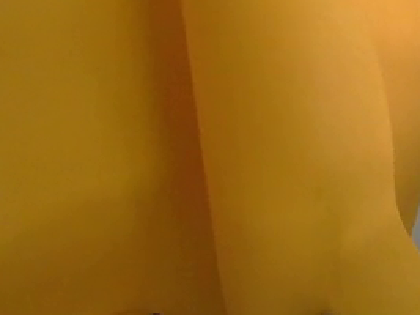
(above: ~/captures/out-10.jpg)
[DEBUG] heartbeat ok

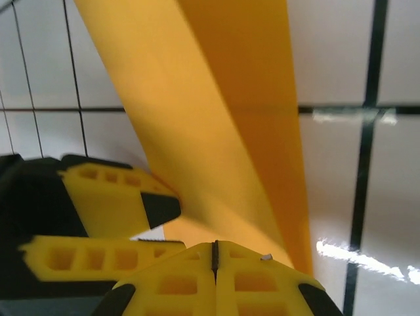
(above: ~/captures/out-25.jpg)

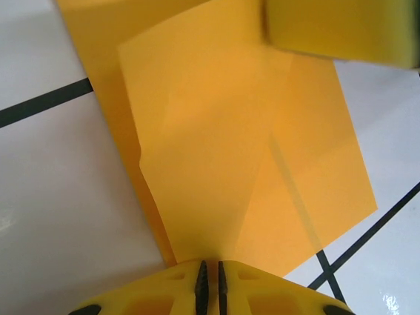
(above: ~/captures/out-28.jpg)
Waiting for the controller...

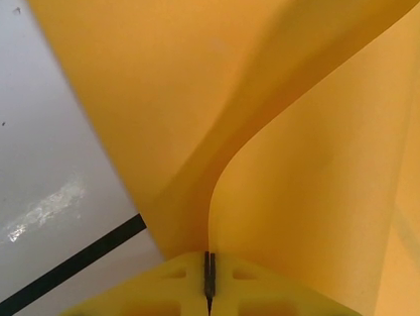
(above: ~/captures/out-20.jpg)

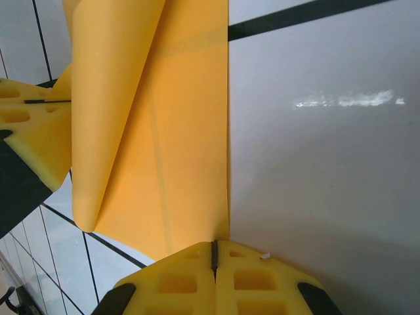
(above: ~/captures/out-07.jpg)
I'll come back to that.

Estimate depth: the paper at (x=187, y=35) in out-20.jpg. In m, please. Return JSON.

{"answer_m": 0.096}

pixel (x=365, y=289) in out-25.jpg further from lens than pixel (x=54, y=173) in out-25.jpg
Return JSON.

{"answer": false}

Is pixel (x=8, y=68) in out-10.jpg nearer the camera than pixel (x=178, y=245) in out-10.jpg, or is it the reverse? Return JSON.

{"answer": "pixel (x=8, y=68) in out-10.jpg"}

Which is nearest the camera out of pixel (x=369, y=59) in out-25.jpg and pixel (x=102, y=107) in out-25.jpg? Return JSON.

{"answer": "pixel (x=369, y=59) in out-25.jpg"}

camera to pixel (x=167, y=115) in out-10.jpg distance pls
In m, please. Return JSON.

{"answer_m": 0.088}

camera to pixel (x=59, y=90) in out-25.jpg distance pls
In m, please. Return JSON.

{"answer_m": 0.220}

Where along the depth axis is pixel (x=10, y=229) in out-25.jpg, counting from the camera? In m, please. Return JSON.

{"answer_m": 0.116}

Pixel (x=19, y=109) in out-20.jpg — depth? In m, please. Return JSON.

{"answer_m": 0.091}

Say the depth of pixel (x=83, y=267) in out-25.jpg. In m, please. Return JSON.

{"answer_m": 0.095}

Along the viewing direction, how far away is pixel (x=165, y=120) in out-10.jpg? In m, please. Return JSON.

{"answer_m": 0.088}

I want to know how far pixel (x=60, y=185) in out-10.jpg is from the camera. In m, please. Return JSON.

{"answer_m": 0.081}

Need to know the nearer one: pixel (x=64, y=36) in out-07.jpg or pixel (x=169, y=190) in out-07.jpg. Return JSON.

{"answer": "pixel (x=169, y=190) in out-07.jpg"}

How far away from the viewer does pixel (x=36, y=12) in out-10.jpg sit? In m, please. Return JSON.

{"answer_m": 0.073}

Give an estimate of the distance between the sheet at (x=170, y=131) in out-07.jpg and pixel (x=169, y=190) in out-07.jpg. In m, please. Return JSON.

{"answer_m": 0.024}

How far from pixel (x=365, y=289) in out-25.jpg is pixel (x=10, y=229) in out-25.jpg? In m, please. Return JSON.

{"answer_m": 0.152}

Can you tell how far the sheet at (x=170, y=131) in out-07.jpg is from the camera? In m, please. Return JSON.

{"answer_m": 0.095}

